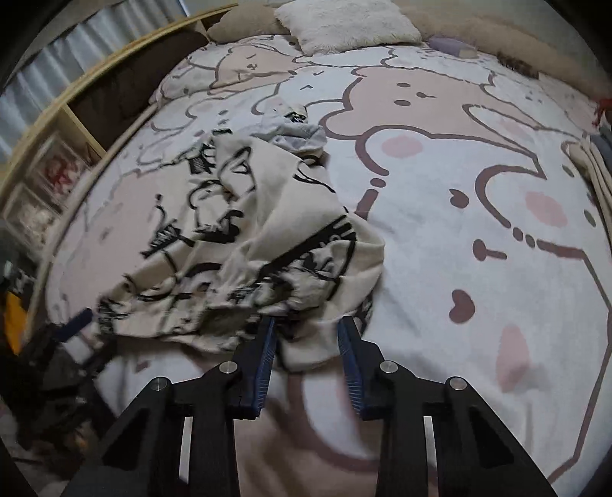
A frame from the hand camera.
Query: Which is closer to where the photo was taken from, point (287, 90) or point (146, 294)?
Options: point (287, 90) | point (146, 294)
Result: point (146, 294)
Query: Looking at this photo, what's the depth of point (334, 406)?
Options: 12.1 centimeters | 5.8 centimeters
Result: 12.1 centimeters
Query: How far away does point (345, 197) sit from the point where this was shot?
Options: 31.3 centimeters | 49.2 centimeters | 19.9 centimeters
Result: 19.9 centimeters
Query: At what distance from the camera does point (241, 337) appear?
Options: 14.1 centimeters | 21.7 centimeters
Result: 14.1 centimeters
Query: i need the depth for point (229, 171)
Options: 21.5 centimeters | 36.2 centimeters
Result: 21.5 centimeters
